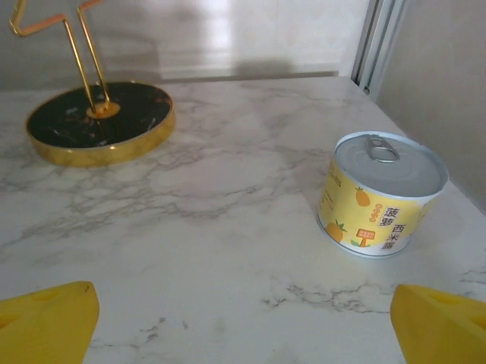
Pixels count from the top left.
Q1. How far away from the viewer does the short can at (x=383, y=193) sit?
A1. 18.3 cm.

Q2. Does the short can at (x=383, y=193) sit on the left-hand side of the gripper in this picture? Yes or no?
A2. No.

